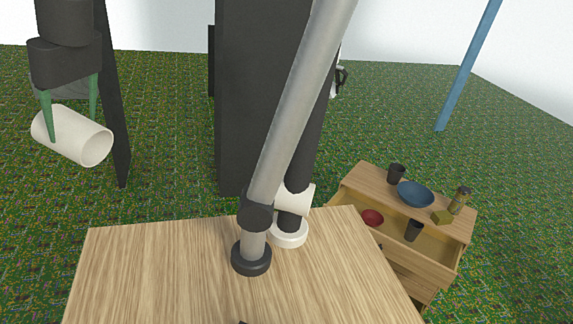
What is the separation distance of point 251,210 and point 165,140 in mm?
2208

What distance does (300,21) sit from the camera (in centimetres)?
163.0

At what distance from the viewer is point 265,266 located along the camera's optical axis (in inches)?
28.88

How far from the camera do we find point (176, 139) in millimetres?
2657

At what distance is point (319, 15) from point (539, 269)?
91.31 inches

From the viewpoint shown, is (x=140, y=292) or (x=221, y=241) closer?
(x=140, y=292)

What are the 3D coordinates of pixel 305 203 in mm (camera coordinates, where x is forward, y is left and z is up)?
(741, -43, -93)

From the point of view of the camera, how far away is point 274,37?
164.4 centimetres

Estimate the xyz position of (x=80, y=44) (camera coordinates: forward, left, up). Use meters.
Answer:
(0.466, 0.291, 0.165)

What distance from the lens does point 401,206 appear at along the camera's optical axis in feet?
4.825

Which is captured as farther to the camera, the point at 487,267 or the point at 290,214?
the point at 487,267

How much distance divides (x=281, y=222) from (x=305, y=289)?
0.164m

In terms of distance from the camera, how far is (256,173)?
2.011 feet

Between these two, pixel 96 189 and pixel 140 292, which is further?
pixel 96 189

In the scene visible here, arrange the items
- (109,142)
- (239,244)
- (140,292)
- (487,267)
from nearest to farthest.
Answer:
1. (109,142)
2. (140,292)
3. (239,244)
4. (487,267)

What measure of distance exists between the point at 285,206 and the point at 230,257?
0.558ft

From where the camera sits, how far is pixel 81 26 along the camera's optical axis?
0.452m

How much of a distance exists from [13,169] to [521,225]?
3442 millimetres

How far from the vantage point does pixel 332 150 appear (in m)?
2.820

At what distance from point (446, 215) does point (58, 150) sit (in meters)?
1.374

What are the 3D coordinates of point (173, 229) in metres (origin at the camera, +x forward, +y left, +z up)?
(0.823, 0.281, -0.167)

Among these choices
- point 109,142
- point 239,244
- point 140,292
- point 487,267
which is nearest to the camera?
point 109,142

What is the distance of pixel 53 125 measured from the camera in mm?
528
